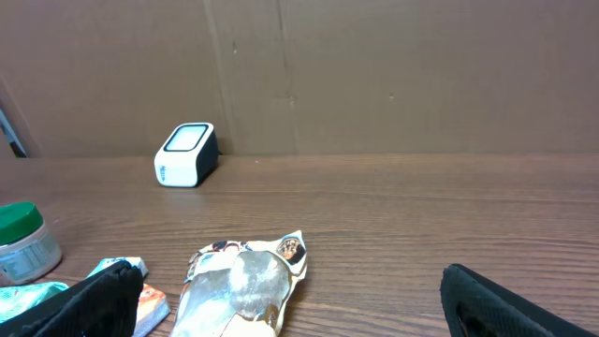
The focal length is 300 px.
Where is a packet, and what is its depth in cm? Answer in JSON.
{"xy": [244, 272], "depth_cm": 30.2}
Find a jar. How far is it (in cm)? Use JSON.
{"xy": [30, 249], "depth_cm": 36.7}
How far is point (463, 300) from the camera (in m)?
0.083
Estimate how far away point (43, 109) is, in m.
0.777
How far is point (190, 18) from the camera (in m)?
0.581
